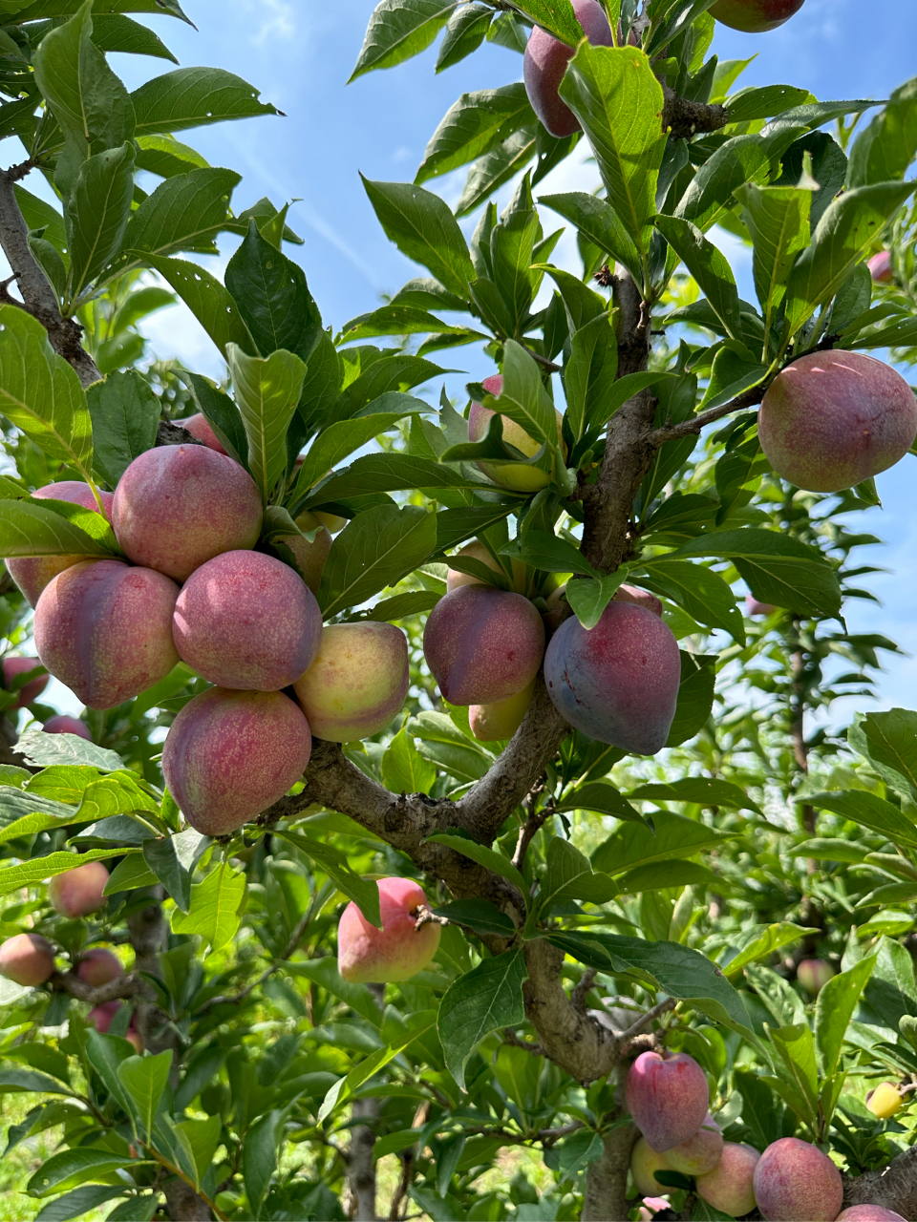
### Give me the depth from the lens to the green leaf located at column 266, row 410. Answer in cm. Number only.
42.7

